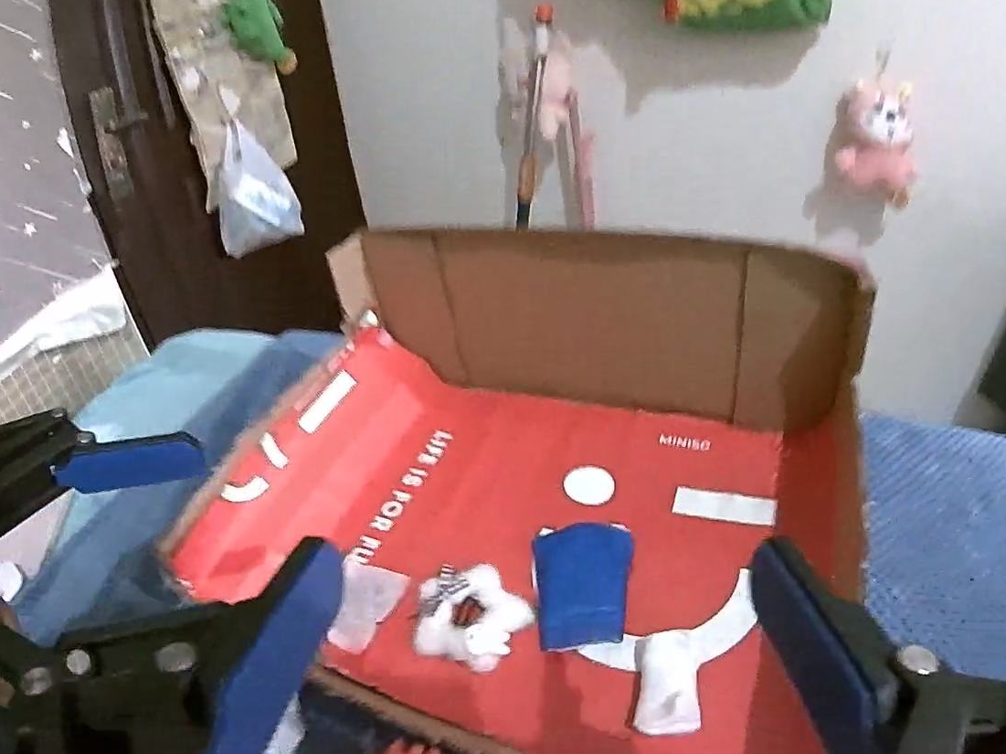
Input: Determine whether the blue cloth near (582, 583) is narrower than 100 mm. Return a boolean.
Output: true
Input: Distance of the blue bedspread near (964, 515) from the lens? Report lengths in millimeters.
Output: ~287 mm
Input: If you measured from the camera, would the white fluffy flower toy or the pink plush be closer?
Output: the white fluffy flower toy
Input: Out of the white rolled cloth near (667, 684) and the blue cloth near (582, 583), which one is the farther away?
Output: the blue cloth
